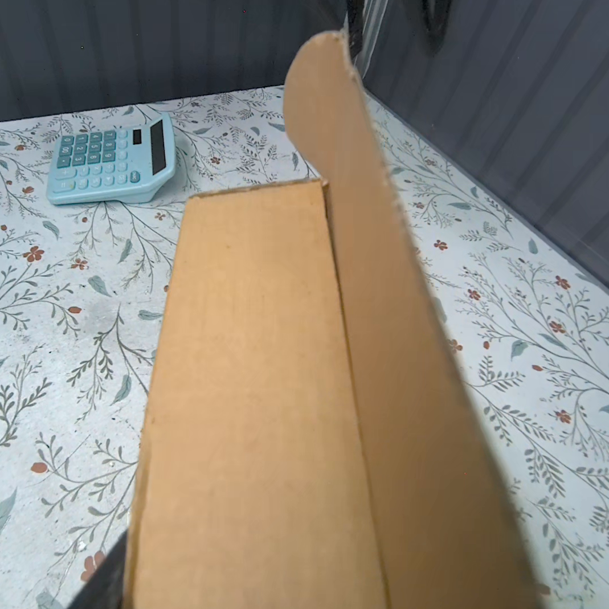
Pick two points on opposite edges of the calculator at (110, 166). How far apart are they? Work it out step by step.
Physical span ≈ 14.5 cm
Edges: (47, 182), (174, 152)
Apparent span = √((174 − 47)² + (182 − 152)²) = 130 px
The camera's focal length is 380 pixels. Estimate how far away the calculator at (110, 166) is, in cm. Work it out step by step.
Distance from the camera = focal length × physical span / apparent span = 380 × 14.5 / 130 = 42.4 cm
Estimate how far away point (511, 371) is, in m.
0.37
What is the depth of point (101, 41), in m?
0.53
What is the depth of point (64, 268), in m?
0.38
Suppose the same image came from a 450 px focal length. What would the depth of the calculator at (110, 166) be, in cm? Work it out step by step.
Distance from the camera = focal length × physical span / apparent span = 450 × 14.5 / 130 = 50.2 cm
